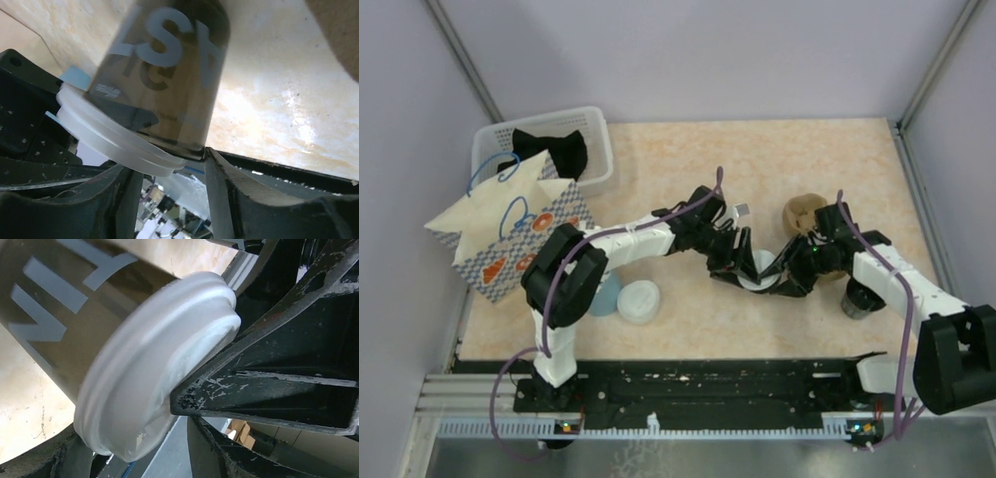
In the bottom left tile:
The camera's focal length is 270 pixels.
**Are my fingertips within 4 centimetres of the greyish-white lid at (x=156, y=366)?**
no

